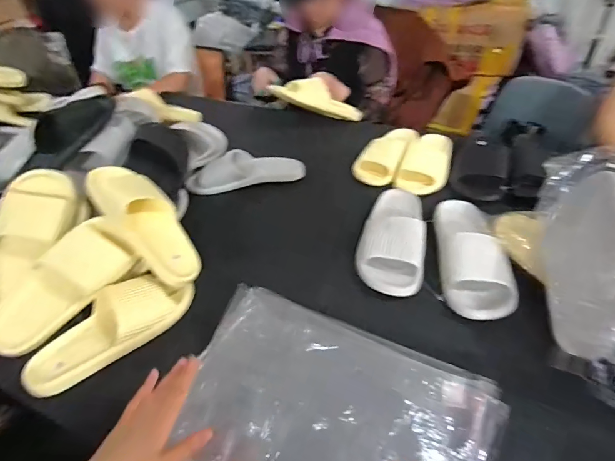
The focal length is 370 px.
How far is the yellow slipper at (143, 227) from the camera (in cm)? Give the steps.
Edges: (92, 170), (198, 275)
Actual size across the line of sight ≈ 25.6 cm
Size in the image = √((198 − 92)² + (275 − 170)²) = 149 px
Depth = focal length × actual size ÷ size in the image = 370 × 25.6 ÷ 149 = 63.6 cm
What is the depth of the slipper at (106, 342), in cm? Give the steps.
Edges: (22, 386), (193, 284)
Actual size across the line of sight ≈ 31.1 cm
Size in the image = √((193 − 22)² + (386 − 284)²) = 199 px
Depth = focal length × actual size ÷ size in the image = 370 × 31.1 ÷ 199 = 57.8 cm
